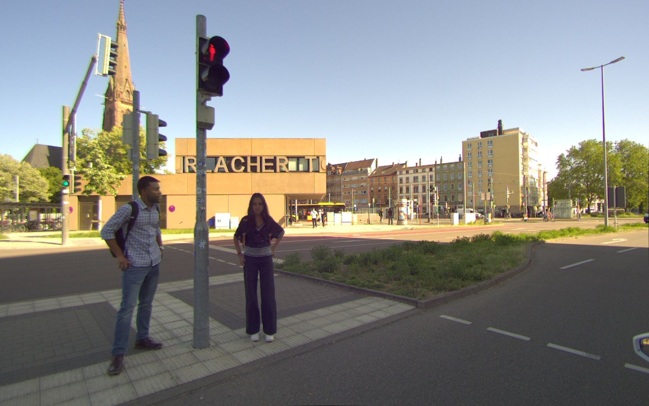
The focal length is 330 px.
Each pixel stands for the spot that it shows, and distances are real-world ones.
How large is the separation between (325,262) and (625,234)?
20.6 meters

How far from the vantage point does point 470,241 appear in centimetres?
1425

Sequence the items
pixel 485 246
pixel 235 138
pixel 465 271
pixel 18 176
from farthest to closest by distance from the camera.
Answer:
pixel 18 176, pixel 235 138, pixel 485 246, pixel 465 271

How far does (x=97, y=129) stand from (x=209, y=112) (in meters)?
85.7

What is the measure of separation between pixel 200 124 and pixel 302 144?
84.3 ft

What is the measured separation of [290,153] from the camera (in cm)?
2908

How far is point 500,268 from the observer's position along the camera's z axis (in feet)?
25.2

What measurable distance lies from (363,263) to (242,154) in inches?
891

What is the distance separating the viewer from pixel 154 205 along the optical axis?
3.52 m

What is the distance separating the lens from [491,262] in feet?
26.4

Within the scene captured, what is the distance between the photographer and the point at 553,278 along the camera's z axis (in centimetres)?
711

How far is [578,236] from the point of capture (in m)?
17.9

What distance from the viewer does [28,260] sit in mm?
9179

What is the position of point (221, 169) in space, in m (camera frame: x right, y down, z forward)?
(-9.06, -2.97, 28.63)

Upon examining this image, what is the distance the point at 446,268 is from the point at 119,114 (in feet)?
22.8

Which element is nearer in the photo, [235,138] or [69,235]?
[69,235]

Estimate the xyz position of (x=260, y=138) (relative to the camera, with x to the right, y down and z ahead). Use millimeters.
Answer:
(-5756, -5579, 28688)

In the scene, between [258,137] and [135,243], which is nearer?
[135,243]

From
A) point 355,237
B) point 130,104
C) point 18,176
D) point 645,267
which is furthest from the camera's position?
point 18,176

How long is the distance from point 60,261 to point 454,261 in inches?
415

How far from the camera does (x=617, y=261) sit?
31.0 ft

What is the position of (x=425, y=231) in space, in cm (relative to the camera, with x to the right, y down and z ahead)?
(668, 170, 2255)

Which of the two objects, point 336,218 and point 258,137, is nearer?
point 258,137
